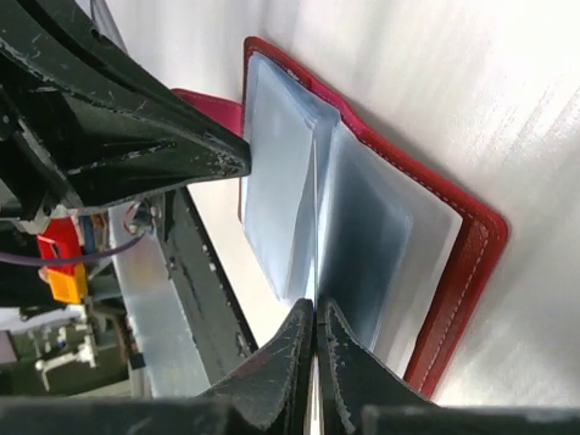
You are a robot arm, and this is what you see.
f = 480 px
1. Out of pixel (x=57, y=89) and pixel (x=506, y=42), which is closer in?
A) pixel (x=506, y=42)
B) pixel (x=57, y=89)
A
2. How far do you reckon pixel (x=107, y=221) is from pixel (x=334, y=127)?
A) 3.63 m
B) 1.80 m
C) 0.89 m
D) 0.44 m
C
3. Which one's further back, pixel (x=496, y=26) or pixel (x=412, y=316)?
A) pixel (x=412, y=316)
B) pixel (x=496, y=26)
A
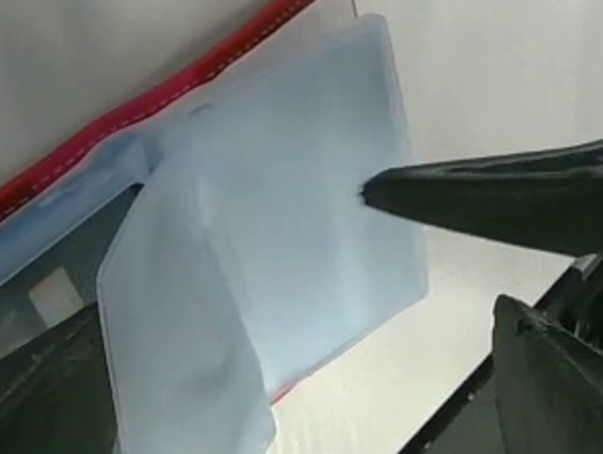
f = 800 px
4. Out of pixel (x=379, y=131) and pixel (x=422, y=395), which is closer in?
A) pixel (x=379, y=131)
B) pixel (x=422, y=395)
A
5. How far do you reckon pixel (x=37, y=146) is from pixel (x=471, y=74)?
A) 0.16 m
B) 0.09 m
A
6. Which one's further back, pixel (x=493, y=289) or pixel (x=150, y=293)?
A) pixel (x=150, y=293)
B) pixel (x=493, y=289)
B
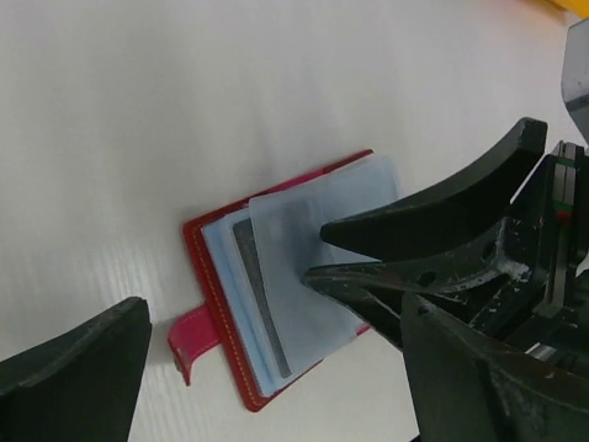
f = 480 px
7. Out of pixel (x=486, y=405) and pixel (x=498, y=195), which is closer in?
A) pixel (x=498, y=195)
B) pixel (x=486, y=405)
B
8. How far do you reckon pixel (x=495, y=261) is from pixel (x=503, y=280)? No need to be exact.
0.01 m
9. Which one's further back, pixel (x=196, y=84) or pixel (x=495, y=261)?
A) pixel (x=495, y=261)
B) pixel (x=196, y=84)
B
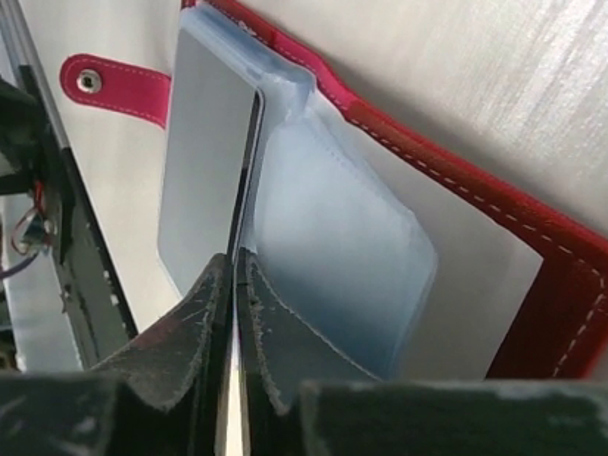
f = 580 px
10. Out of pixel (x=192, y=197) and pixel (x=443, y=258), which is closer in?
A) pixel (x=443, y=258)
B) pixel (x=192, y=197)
A
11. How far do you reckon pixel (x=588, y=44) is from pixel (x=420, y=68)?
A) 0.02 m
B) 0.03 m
B
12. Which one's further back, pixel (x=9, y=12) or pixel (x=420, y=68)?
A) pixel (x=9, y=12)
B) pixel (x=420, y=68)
A
